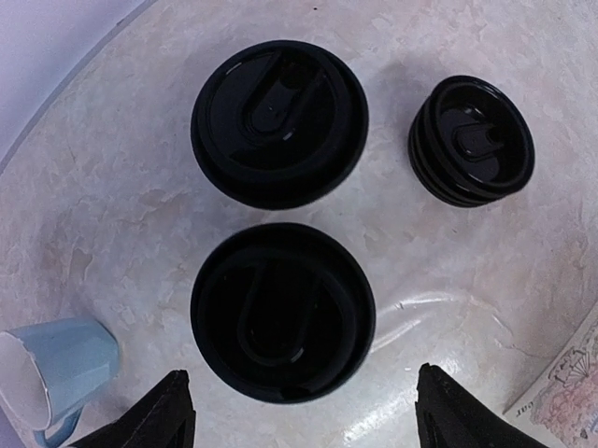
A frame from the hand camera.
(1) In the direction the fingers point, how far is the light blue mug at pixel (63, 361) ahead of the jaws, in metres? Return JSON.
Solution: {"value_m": 0.064}
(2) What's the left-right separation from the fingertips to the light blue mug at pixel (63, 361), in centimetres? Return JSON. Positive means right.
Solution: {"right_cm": -18.0}
